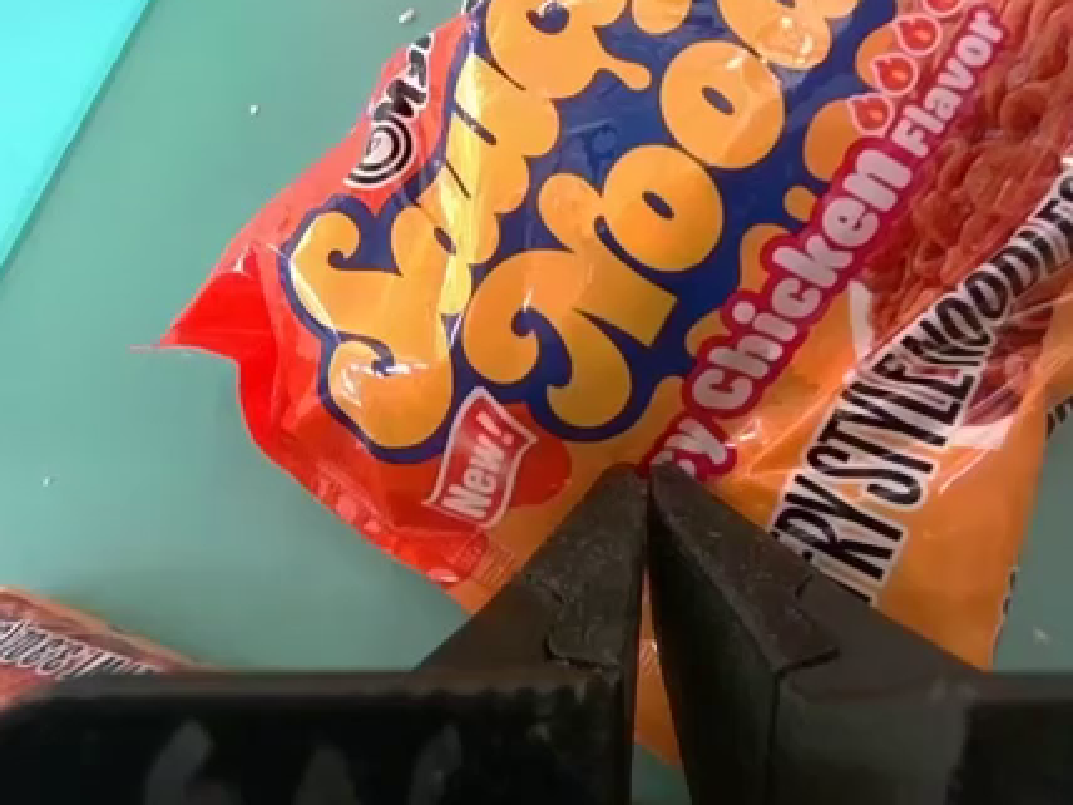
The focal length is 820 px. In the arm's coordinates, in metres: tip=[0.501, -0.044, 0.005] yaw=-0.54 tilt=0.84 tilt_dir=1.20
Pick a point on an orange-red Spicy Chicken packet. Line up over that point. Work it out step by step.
Orange-red Spicy Chicken packet: at (748, 219)
Where the gripper would land: (643, 503)
Error right in the picture ≈ 0.016 m
Error up in the picture ≈ 0.022 m
Picture right, in the arm's axes = (cos(yaw), sin(yaw)) = (cos(-0.54), sin(-0.54)) = (0.858, -0.514)
Picture up, in the arm's axes = (-sin(yaw), cos(yaw)) = (0.514, 0.858)
Move = error right · picture right + error up · picture up = 0.016 · (0.858, -0.514) + 0.022 · (0.514, 0.858) = (0.025, 0.011) m
Target = tip + move = (0.501, -0.044) + (0.025, 0.011) = (0.526, -0.033) m
Distance to move = √(0.025² + 0.011²) = 0.027 m
Already lined up (within 0.02 m)? 0.027 ≥ 0.02, so no
